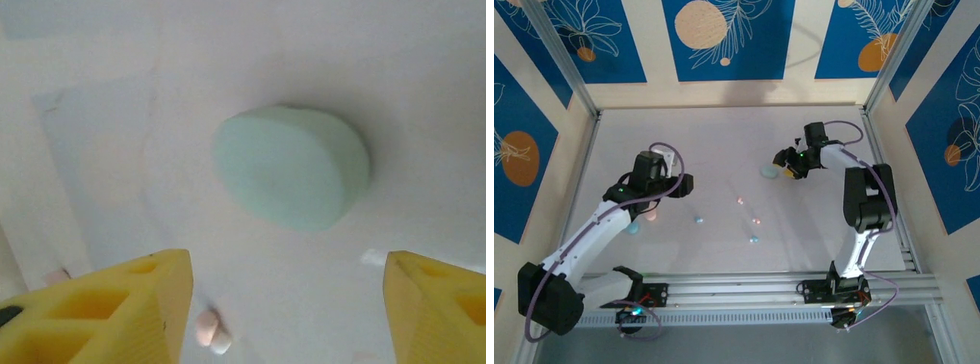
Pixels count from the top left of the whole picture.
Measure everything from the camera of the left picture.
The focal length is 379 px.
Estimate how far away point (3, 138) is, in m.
0.449
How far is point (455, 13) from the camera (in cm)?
10.2
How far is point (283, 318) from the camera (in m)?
0.194
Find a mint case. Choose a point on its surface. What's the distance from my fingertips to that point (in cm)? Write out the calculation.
Where the fingertips would meet: pixel (288, 268), depth: about 9.4 cm
Mint case: pixel (293, 164), depth: about 12.4 cm
Forward = object depth - fingertip depth = 12.4 - 9.4 = 3.0 cm
Right of the fingertips: about 0.2 cm
Down from the fingertips: about -2.3 cm
Distance = sqrt(forward^2 + right^2 + down^2) = sqrt(3.0^2 + 0.2^2 + (-2.3)^2) = 3.8 cm
